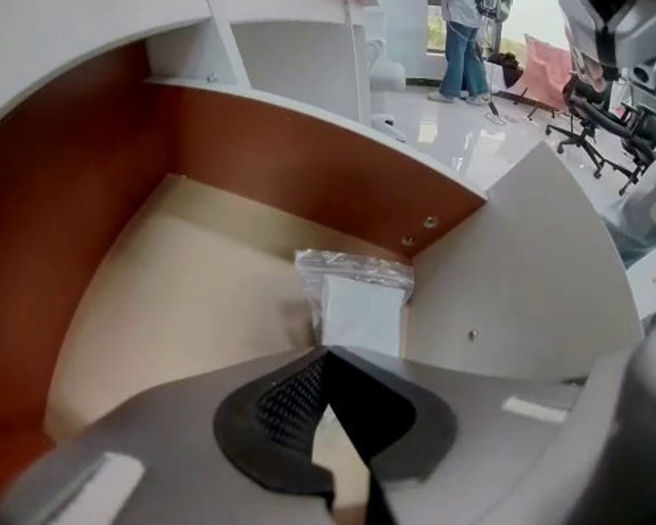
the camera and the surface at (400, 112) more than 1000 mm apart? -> Yes
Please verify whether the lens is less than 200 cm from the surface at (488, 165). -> Yes
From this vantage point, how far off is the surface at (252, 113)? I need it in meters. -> 0.102 m
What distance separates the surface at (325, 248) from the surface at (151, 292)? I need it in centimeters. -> 14.6 cm
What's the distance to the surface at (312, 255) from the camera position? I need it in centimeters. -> 13.1 cm
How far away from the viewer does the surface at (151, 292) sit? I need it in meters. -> 0.122 m
